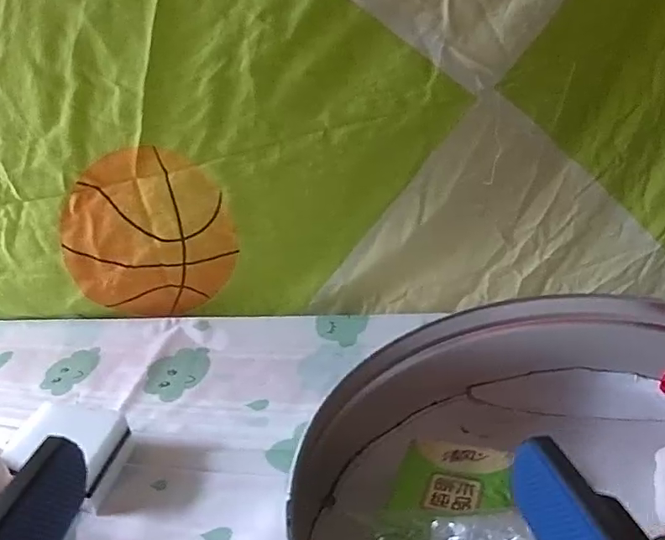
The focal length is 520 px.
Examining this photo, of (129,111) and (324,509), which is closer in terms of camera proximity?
(324,509)

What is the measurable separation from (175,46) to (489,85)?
208 mm

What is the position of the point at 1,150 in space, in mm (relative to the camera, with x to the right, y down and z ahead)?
(-255, -97, 332)

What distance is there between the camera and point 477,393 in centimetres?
26.8

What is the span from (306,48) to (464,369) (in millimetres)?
214

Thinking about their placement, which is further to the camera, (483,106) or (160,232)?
(160,232)

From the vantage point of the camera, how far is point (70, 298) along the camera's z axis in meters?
0.40

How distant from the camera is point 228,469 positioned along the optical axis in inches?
9.72

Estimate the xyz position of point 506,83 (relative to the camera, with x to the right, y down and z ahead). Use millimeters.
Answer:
(118, -125, 315)

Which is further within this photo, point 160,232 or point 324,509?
point 160,232

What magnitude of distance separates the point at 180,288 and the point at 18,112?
7.50 inches

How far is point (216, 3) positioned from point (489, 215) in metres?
0.24

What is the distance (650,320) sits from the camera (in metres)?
0.24

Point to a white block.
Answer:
(81,433)

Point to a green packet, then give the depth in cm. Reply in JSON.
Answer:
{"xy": [452, 477], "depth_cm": 18.5}

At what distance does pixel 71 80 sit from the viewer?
0.31m

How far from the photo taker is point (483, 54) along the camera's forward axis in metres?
0.30

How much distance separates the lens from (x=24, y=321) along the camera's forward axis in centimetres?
41.5

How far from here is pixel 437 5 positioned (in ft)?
0.95
